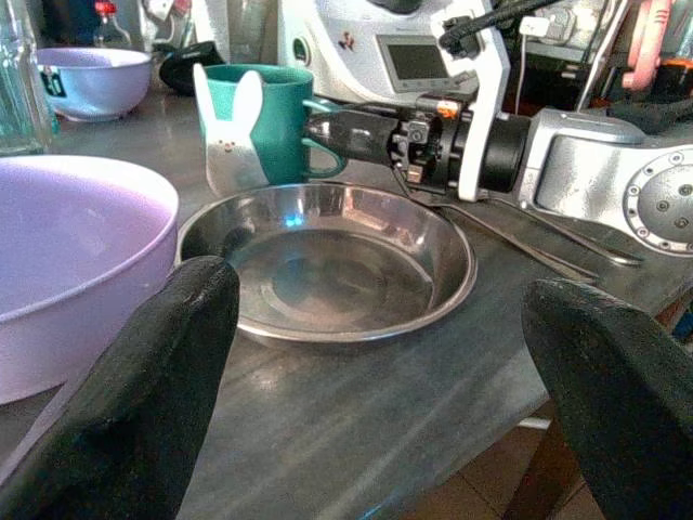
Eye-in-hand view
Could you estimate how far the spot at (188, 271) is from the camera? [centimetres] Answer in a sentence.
Along the camera's viewing axis, the spot at (188, 271) is 8.5 cm out.
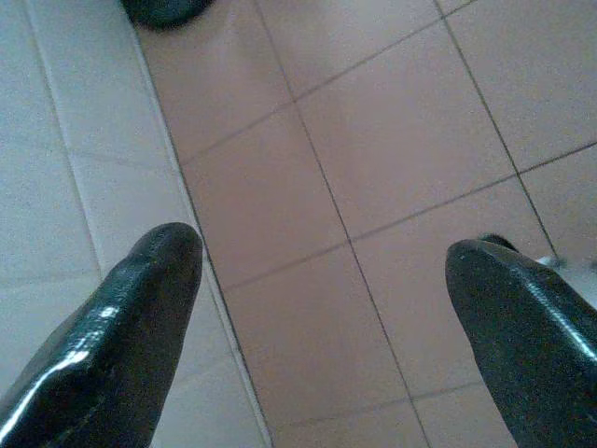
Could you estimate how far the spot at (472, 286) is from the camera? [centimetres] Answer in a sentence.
Along the camera's viewing axis, the spot at (472, 286) is 8.8 cm out.
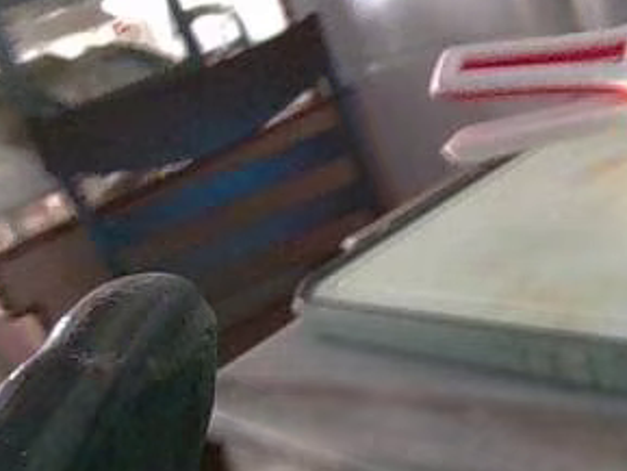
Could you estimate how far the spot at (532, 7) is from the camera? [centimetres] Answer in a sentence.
Along the camera's viewing axis, the spot at (532, 7) is 93.7 cm out.
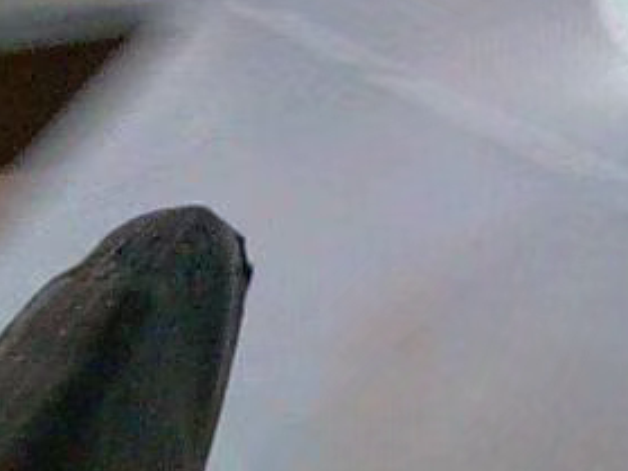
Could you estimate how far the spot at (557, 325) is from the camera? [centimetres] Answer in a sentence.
Along the camera's viewing axis, the spot at (557, 325) is 17.8 cm out.
